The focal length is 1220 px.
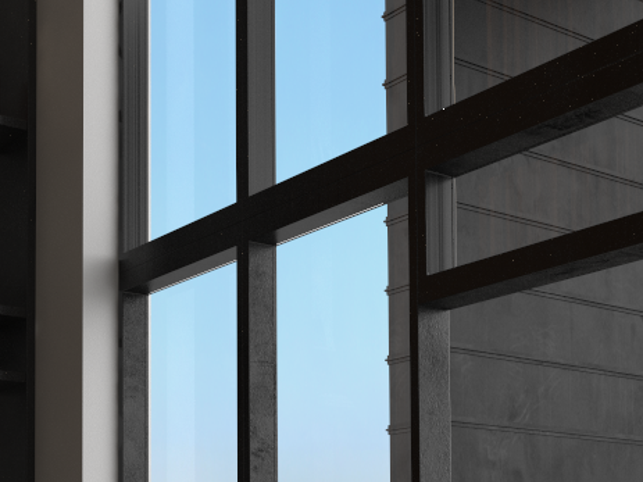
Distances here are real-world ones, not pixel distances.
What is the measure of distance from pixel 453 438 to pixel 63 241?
2.79 m

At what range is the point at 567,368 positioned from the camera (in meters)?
7.62

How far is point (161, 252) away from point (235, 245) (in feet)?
1.60

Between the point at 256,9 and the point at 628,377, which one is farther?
the point at 628,377

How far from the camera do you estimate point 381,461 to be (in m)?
3.78

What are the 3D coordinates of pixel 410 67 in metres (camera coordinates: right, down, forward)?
(0.25, -0.49, 3.84)

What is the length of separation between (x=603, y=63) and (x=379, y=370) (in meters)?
1.12

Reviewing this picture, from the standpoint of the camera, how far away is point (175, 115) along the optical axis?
16.6 feet

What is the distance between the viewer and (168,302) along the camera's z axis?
4879 mm

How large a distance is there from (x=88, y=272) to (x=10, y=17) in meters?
1.41

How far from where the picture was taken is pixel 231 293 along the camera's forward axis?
455 centimetres

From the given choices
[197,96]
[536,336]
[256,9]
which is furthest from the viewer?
[536,336]

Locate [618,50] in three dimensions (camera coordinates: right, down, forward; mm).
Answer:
(715, -440, 3250)

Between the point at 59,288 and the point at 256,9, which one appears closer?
the point at 256,9

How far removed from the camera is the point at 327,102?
4.30m

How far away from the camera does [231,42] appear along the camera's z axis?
481 cm

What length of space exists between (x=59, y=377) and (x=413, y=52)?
2040mm

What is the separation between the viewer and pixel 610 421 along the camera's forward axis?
25.6 feet

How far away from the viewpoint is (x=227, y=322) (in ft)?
14.9

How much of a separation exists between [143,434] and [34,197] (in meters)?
1.18

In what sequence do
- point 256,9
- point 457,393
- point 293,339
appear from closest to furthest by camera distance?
point 293,339
point 256,9
point 457,393

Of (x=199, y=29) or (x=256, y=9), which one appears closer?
(x=256, y=9)

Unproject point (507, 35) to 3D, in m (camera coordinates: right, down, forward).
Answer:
(0.51, -0.55, 3.70)
